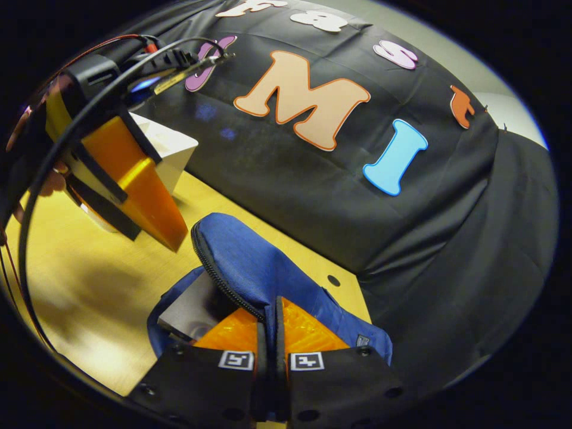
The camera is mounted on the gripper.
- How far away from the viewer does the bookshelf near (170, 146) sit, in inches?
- I'd say 13.3 in.
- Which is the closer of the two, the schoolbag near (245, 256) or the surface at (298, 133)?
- The schoolbag near (245, 256).
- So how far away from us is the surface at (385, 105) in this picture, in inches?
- Around 18.7 in.
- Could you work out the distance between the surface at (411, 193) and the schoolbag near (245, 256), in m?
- About 0.653 m.
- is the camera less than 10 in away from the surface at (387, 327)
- no
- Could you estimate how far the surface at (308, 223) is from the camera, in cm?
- It's about 63.9 cm away.
